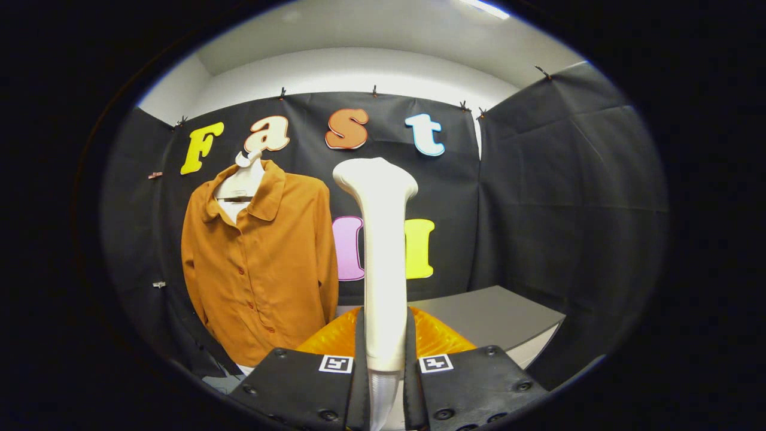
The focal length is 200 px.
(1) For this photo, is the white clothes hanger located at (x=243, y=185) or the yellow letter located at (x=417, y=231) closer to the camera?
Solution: the white clothes hanger
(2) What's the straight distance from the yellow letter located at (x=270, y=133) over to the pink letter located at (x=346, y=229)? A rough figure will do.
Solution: 66 centimetres
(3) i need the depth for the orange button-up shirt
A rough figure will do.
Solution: 34 centimetres
